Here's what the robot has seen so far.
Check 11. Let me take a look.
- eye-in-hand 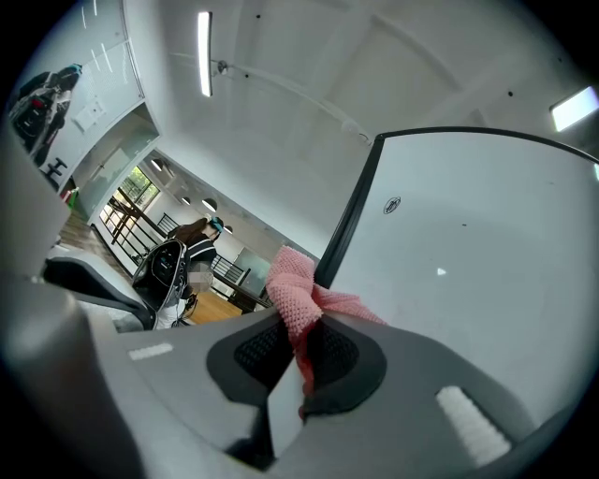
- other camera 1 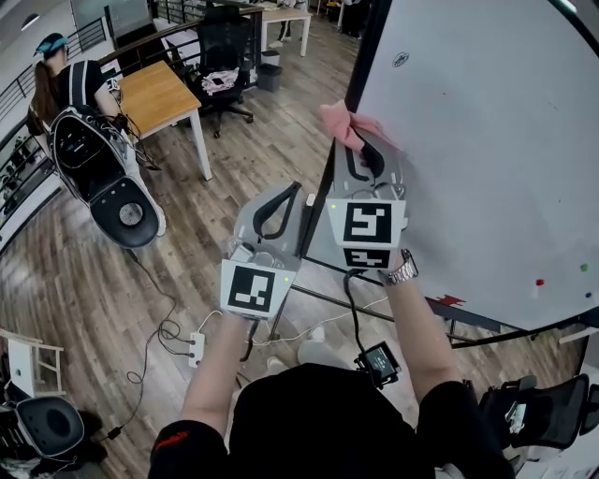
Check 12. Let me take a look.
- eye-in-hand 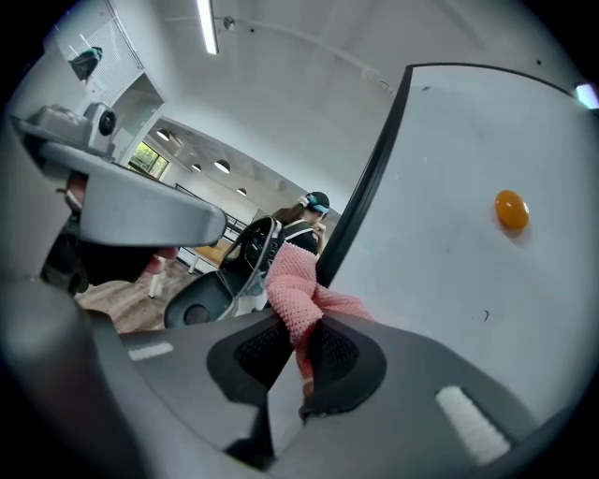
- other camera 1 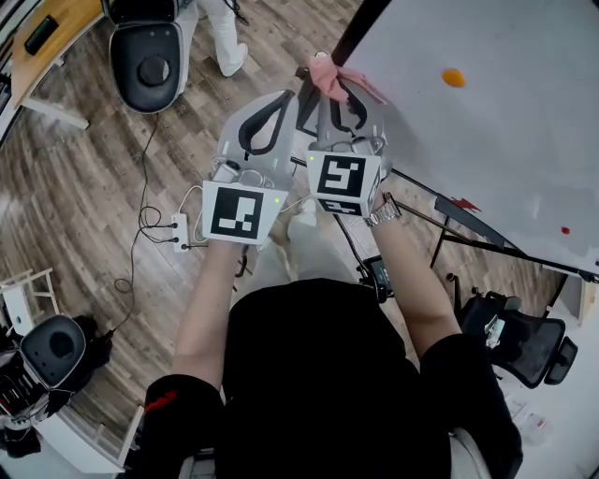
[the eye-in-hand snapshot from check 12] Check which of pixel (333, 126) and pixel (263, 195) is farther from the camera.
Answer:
Pixel (263, 195)
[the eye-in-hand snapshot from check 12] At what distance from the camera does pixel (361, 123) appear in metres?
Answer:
Approximately 1.96 meters
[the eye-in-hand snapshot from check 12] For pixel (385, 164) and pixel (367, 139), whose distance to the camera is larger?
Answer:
Pixel (367, 139)
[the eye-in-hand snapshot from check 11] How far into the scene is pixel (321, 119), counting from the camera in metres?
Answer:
Approximately 1.80 meters
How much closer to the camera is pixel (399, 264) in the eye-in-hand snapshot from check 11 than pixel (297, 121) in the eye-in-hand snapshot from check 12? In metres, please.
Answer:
2.10 meters
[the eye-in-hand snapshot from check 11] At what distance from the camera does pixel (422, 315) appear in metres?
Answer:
Approximately 0.09 meters
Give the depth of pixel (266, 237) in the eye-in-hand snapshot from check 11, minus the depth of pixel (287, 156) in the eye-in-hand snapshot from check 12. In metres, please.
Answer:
4.50 meters
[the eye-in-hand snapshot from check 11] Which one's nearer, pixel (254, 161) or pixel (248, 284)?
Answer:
Pixel (254, 161)
